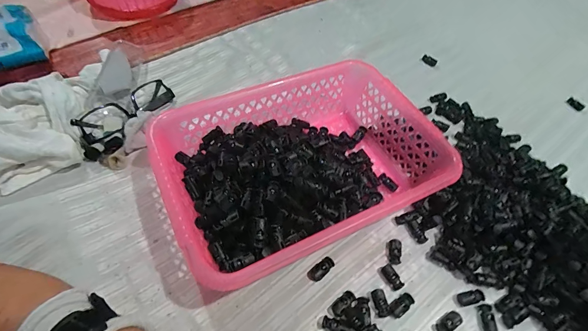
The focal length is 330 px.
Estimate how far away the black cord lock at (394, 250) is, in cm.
36.7
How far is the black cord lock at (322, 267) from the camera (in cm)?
35.0
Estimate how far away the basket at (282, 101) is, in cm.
38.4
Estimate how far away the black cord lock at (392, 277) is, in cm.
35.0
